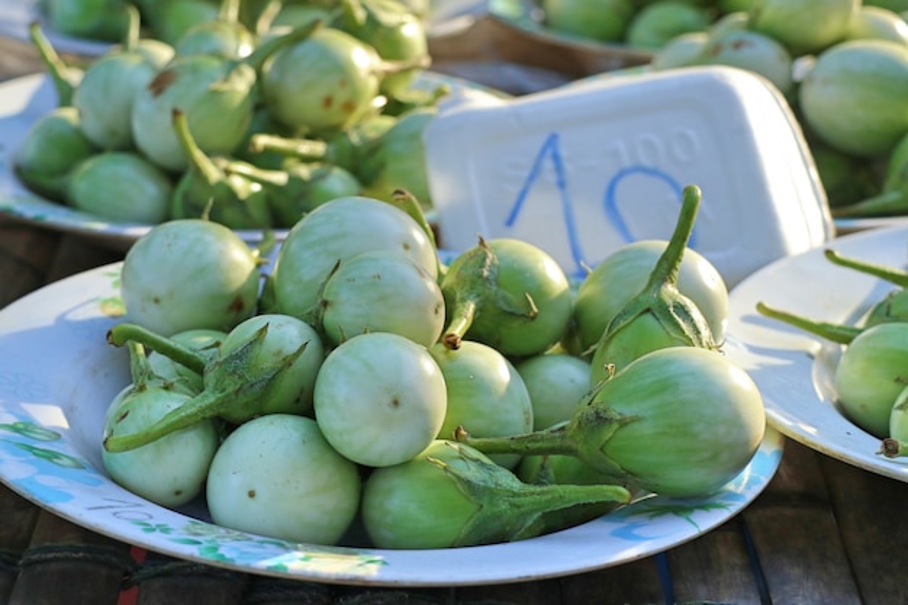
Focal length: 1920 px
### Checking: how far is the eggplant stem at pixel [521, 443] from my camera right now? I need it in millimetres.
506 millimeters.

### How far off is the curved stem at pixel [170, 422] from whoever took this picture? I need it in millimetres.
498 millimeters.

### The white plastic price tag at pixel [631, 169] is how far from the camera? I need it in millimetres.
698 millimeters.

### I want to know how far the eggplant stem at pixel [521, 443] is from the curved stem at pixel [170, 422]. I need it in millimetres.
92 millimeters.

